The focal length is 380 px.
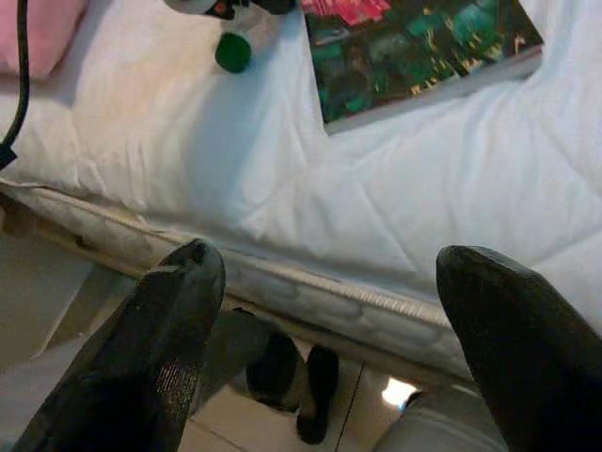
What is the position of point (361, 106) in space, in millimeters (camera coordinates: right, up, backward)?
(44, 82, -270)

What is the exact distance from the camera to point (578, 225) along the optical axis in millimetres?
208

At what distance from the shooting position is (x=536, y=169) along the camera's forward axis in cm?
22.0

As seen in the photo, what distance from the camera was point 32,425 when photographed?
5.6 cm

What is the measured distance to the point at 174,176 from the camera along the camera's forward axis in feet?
1.138

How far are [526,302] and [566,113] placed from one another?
0.206 metres

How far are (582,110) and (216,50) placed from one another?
0.274m

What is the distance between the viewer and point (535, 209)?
21.7 centimetres

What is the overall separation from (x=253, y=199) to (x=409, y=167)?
126 mm

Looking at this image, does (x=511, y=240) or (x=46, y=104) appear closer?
(x=511, y=240)

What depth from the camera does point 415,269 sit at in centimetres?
25.6

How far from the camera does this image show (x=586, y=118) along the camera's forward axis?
0.709 ft

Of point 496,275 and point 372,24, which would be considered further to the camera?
point 372,24

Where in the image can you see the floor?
(217, 439)

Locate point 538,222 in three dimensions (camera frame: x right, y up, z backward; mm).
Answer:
(137, 0, -217)

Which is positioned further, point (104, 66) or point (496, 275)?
point (104, 66)

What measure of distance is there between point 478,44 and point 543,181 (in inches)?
4.01

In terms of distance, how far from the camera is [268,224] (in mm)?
305
